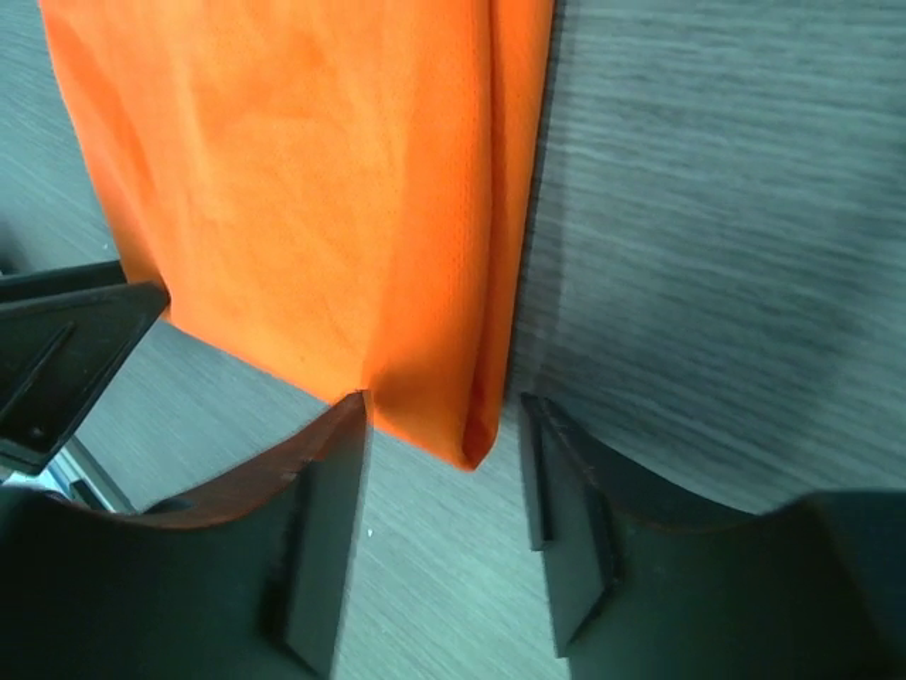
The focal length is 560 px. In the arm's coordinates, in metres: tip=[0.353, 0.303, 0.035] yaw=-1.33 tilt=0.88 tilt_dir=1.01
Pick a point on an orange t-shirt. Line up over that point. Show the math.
Orange t-shirt: pixel (309, 163)
Spot straight below the gripper: (444, 406)
Offset right in the image ≈ -0.049 m
Offset up in the image ≈ 0.062 m
Image right, in the arm's axes = (cos(yaw), sin(yaw)) = (cos(-1.33), sin(-1.33)) = (0.238, -0.971)
Image up, in the arm's axes = (-sin(yaw), cos(yaw)) = (0.971, 0.238)
Move = offset right · image right + offset up · image up = -0.049 · (0.238, -0.971) + 0.062 · (0.971, 0.238) = (0.049, 0.062) m
New position = tip + move = (0.353, 0.303) + (0.049, 0.062) = (0.402, 0.365) m
Length of the move = √(0.049² + 0.062²) = 0.079 m
Lined up to begin with (within 0.02 m)? 0.079 ≥ 0.02, so no
